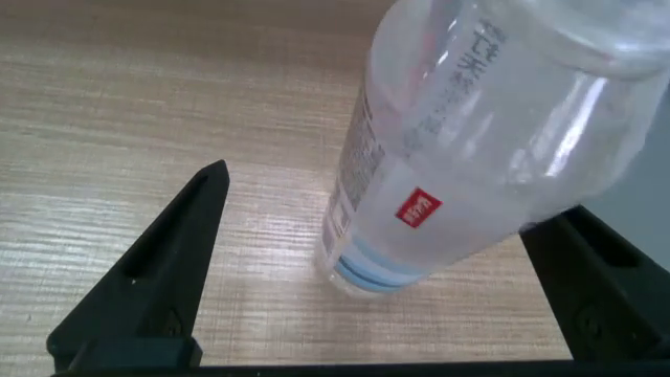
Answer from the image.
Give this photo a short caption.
Clear bottle between gripper jaws
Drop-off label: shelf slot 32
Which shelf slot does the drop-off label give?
Slot 32
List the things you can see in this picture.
A clear plastic bottle with a label, two black gripper fingers and a wood-grain surface.
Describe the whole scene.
A clear plastic bottle stands on a light wood-grain surface, seen from above at an angle. It has printed dark characters, a small red patch and a blue band near its base. Black gripper fingers reach in from the left and right, with the bottle between them and overlapping the right one.
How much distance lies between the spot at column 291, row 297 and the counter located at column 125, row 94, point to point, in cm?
18.3
